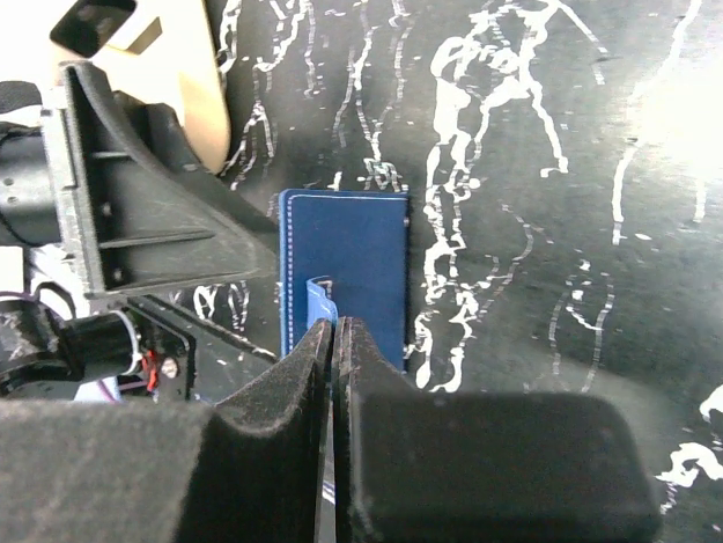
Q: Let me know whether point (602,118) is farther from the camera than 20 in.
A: no
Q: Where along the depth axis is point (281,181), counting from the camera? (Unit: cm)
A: 31.4
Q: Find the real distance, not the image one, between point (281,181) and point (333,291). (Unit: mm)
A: 126
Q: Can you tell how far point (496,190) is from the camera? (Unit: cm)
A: 22.5
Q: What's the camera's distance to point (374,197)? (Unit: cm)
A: 23.4
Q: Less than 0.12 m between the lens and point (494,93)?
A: no
